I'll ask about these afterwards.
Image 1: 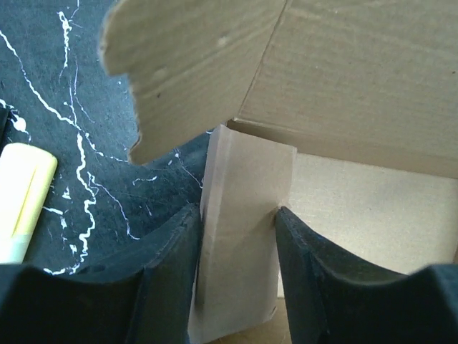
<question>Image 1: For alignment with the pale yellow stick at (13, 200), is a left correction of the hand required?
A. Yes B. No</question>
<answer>A</answer>
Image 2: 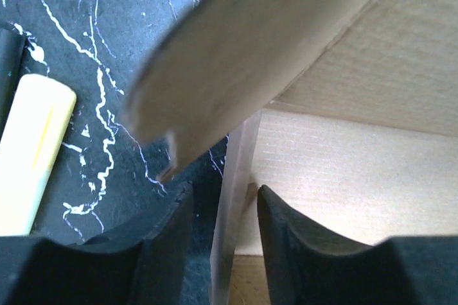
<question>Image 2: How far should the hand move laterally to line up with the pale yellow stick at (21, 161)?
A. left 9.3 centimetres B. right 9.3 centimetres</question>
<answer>A</answer>
